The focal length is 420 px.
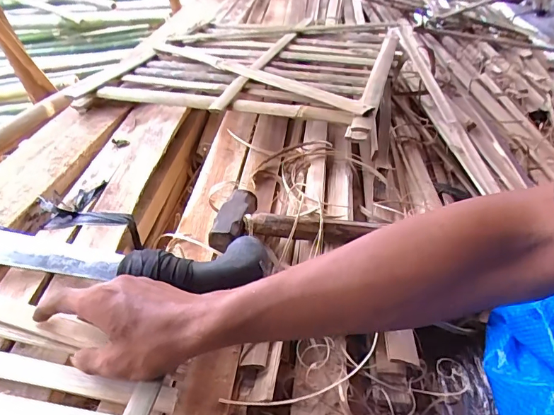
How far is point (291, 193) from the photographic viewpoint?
522mm

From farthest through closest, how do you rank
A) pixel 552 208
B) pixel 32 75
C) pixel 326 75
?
pixel 32 75, pixel 326 75, pixel 552 208

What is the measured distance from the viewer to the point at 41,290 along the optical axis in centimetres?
41.2

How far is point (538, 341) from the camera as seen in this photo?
0.387 m

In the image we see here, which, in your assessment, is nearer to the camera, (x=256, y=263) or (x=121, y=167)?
(x=256, y=263)

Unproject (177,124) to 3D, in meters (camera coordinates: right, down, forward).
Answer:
(-0.157, -0.131, 0.667)

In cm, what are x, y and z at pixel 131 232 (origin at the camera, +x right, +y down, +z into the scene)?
(-17.1, 3.0, 49.7)

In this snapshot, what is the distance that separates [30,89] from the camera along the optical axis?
89.2cm

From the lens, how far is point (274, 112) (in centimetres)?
62.3

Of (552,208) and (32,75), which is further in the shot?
(32,75)

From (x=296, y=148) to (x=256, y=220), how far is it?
0.186 metres

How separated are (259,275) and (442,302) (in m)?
0.171

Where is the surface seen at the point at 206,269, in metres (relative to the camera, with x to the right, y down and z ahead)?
(-0.067, 0.058, 0.399)

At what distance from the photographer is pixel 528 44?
1109mm

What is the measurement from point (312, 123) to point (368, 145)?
9.4 centimetres

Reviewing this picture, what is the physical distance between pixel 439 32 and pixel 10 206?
3.521 feet

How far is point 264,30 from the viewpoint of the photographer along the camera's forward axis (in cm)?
90.3

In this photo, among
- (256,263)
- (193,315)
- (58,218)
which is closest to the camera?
(193,315)

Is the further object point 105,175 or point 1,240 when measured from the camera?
point 105,175

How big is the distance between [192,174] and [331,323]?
1.486 ft

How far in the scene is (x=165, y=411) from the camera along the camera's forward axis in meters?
0.330

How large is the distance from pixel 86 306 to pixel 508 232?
297mm

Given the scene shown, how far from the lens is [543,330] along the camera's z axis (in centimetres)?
38.4
